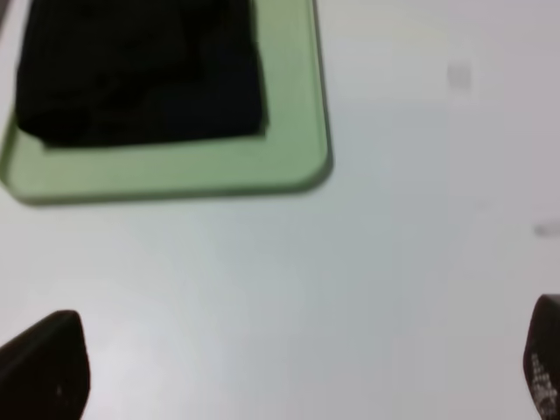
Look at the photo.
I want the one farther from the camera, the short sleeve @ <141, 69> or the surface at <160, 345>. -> The short sleeve @ <141, 69>
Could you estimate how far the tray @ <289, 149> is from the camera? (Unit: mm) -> 432 millimeters
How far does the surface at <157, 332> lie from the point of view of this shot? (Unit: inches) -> 15 inches
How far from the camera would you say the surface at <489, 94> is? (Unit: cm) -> 46 centimeters
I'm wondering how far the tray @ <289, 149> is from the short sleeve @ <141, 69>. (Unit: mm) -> 143 millimeters
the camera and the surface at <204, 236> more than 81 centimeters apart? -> No
